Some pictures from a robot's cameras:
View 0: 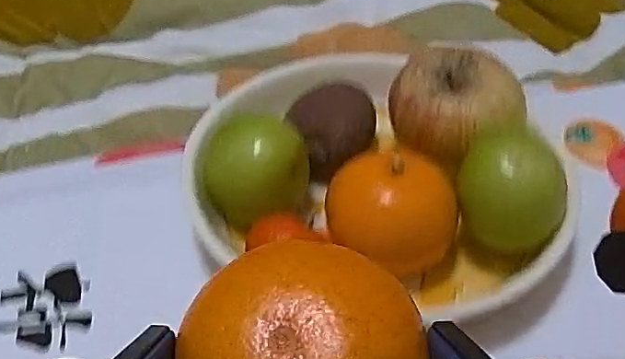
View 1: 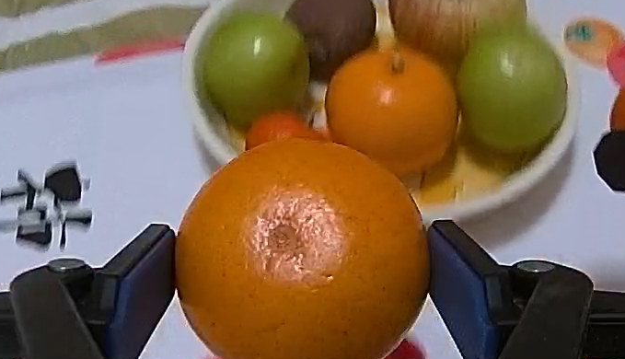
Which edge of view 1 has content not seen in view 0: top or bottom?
Bottom
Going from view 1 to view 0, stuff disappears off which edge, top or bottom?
Bottom
